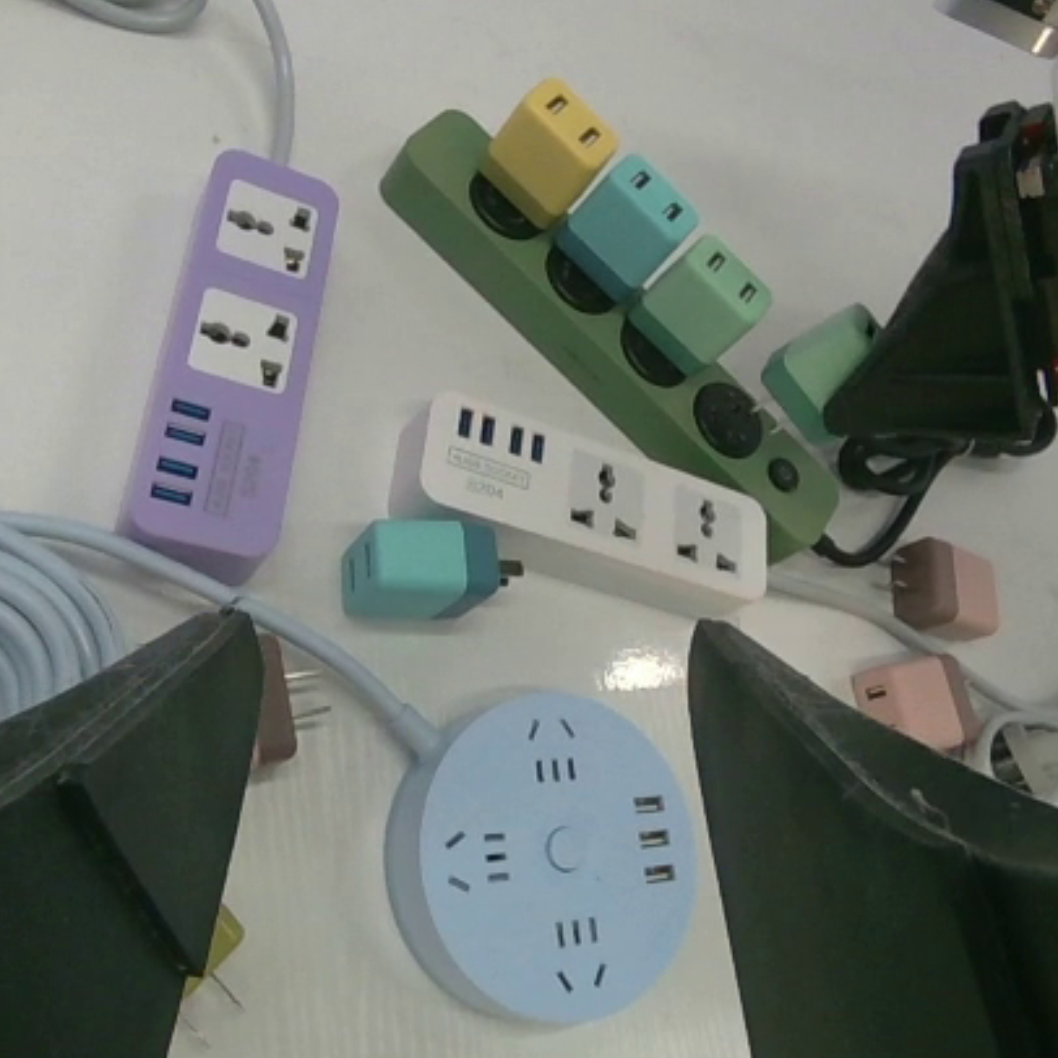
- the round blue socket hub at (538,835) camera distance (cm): 34.1
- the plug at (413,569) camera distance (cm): 34.2
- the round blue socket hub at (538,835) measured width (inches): 4.3
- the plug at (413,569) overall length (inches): 2.5
